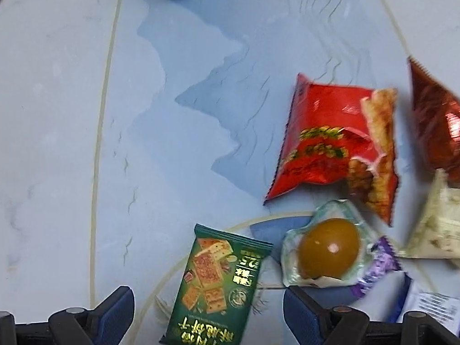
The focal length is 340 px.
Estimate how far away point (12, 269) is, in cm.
23.8
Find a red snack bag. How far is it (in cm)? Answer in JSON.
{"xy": [327, 133], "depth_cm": 19.2}
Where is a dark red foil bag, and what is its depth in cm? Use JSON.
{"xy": [452, 137], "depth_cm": 18.9}
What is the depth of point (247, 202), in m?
0.24
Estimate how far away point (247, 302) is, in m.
0.21
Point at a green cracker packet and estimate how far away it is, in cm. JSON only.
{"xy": [211, 309], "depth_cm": 21.3}
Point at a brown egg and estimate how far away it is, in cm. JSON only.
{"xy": [330, 248], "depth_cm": 20.2}
